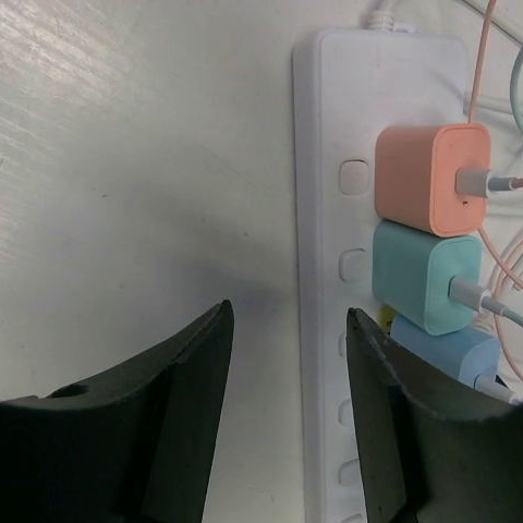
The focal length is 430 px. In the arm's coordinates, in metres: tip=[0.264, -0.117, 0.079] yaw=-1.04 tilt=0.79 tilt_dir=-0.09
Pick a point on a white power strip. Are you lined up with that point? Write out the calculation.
White power strip: pixel (362, 82)
Where the gripper would land if it went straight down: (222, 267)
Gap right in the image ≈ 0.053 m
Gap up in the image ≈ 0.084 m
Image right, in the arm's axes = (cos(yaw), sin(yaw)) = (cos(-1.04), sin(-1.04)) = (0.506, -0.862)
Image up, in the arm's axes = (-sin(yaw), cos(yaw)) = (0.862, 0.506)
Move = gap right × image right + gap up × image up = 0.053 × (0.506, -0.862) + 0.084 × (0.862, 0.506) = (0.099, -0.003) m
New position = tip + move = (0.264, -0.117) + (0.099, -0.003) = (0.363, -0.120) m
Length of the move = √(0.099² + (-0.003)²) = 0.099 m
Lined up (within 0.02 m)? 0.099 ≥ 0.02, so no
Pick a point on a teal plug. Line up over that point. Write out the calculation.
Teal plug: pixel (417, 264)
Where the gripper would land if it went straight down: (222, 267)
Gap right in the image ≈ 0.060 m
Gap up in the image ≈ 0.010 m
Image right, in the arm's axes = (cos(yaw), sin(yaw)) = (cos(-1.04), sin(-1.04)) = (0.506, -0.862)
Image up, in the arm's axes = (-sin(yaw), cos(yaw)) = (0.862, 0.506)
Move = gap right × image right + gap up × image up = 0.060 × (0.506, -0.862) + 0.010 × (0.862, 0.506) = (0.039, -0.047) m
New position = tip + move = (0.264, -0.117) + (0.039, -0.047) = (0.303, -0.164) m
Length of the move = √(0.039² + (-0.047)²) = 0.061 m
Lined up before moving (within 0.02 m)? 0.061 ≥ 0.02, so no
